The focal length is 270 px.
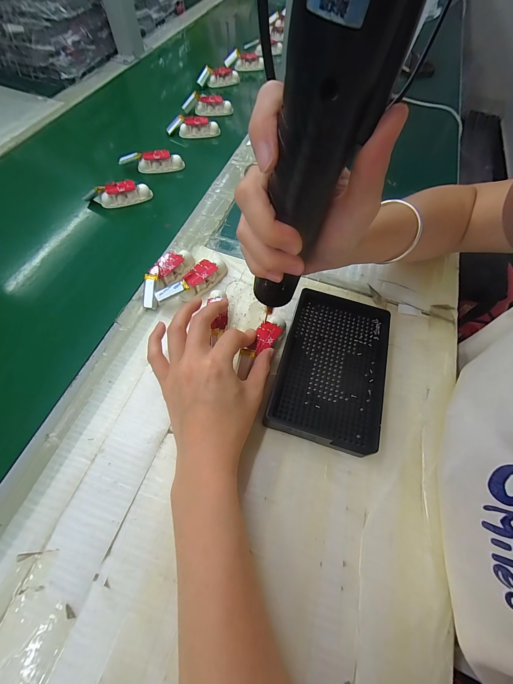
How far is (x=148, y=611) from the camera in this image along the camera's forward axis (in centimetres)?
18.0

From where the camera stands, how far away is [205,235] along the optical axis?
1.110 feet

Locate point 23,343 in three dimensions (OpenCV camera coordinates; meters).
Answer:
(-0.460, 0.004, 0.537)

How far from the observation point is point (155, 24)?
0.646 metres

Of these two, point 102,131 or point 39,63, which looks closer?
point 39,63

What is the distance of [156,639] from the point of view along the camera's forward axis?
6.89 inches

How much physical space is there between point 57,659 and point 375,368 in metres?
0.301

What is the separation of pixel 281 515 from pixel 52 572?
0.162 meters

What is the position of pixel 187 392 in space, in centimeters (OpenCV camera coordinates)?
(-5.1, 3.7, 20.2)

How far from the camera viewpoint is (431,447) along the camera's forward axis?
23.9 centimetres

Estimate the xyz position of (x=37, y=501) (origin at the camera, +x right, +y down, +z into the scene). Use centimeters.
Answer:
(-16.2, 11.8, 20.1)

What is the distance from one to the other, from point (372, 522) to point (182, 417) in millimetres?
167

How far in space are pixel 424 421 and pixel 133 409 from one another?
0.860ft

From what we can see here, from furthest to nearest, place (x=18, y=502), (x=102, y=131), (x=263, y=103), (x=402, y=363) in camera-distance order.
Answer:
(x=102, y=131), (x=402, y=363), (x=18, y=502), (x=263, y=103)

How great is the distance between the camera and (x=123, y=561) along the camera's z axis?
0.189 m

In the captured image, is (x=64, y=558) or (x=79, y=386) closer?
(x=64, y=558)

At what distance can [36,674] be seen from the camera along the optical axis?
164 mm

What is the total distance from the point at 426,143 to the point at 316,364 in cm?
55.0

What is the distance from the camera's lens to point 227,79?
542 mm

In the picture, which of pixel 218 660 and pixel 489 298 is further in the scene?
pixel 489 298

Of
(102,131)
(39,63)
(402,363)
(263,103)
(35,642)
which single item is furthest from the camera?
(102,131)

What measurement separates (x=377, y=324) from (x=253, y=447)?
16.9cm

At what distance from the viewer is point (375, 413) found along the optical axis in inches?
9.17
